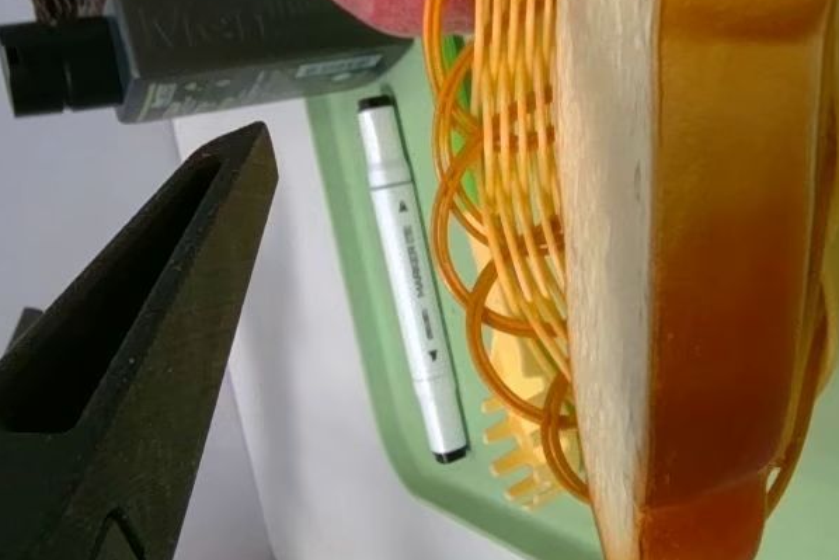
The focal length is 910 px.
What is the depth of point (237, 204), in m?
0.10
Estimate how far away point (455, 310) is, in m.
0.36
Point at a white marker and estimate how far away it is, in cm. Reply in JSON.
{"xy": [380, 134], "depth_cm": 36.6}
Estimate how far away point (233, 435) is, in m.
0.82
